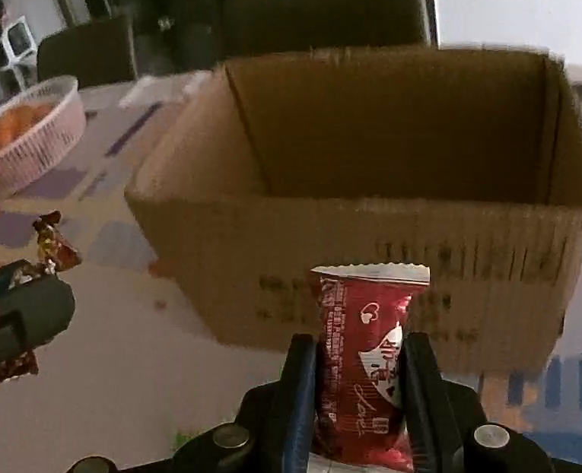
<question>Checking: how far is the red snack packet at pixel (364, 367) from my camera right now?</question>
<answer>10.4 centimeters.</answer>
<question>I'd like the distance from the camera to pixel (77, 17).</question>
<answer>198.9 centimeters.</answer>
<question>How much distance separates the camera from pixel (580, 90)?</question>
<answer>44.0 centimeters.</answer>
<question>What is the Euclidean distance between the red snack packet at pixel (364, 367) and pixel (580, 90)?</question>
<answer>49.7 centimeters.</answer>
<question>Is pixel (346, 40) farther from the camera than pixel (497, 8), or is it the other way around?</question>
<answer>Pixel (497, 8).</answer>
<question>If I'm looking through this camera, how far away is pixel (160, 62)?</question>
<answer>201.7 centimeters.</answer>
